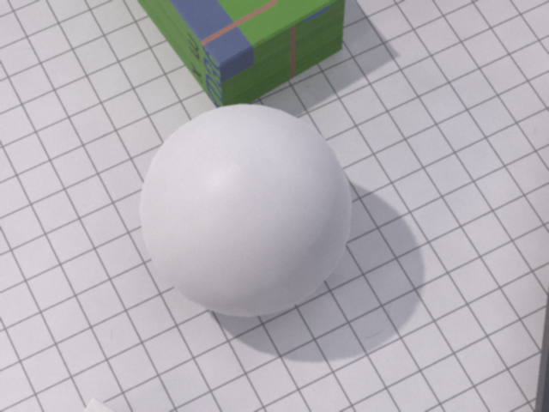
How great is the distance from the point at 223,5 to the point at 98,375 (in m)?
0.13

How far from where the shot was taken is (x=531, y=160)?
0.47 m

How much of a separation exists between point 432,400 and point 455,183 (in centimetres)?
7.9

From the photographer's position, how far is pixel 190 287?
0.41 meters

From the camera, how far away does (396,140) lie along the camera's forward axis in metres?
0.47

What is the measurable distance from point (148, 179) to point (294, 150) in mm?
47

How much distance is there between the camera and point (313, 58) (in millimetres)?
477

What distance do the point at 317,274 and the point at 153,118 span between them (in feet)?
0.34

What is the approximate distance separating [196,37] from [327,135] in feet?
0.20

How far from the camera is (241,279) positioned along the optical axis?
395mm

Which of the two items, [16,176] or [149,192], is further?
[16,176]

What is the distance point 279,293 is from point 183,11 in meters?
0.11

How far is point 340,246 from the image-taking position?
1.348 feet

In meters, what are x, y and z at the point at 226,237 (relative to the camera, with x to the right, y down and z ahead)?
(-0.014, 0.009, 0.390)

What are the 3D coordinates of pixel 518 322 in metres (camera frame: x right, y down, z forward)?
(0.080, 0.038, 0.440)

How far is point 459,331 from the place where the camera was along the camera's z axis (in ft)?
1.44

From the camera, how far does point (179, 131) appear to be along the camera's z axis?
0.41 meters

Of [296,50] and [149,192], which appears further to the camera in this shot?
[296,50]

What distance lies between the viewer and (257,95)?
0.47m

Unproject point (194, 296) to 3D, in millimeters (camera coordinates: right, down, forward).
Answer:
(-25, 28, 409)

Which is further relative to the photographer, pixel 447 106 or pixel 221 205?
pixel 447 106
